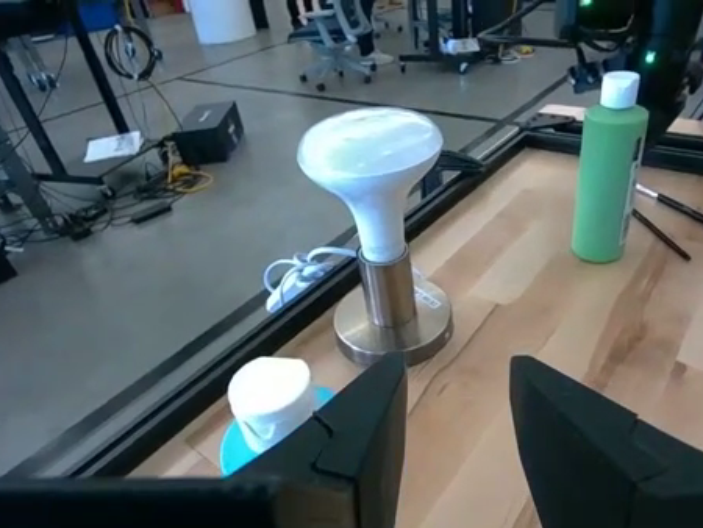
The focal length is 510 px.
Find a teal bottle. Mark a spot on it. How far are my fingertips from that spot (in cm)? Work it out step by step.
Where the fingertips would meet: pixel (459, 374), depth ~ 11.0 cm
Teal bottle: pixel (614, 132), depth ~ 39.7 cm
Forward = object depth - fingertip depth = 39.7 - 11.0 = 28.7 cm
Right of the fingertips ~ 14.9 cm
Down from the fingertips ~ -14.0 cm
Total distance = sqrt(forward**2 + right**2 + down**2) = sqrt(28.7**2 + 14.9**2 + (-14.0)**2) = 35.2 cm
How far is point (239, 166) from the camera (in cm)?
285.7
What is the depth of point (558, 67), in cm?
376.4
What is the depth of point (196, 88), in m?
4.131
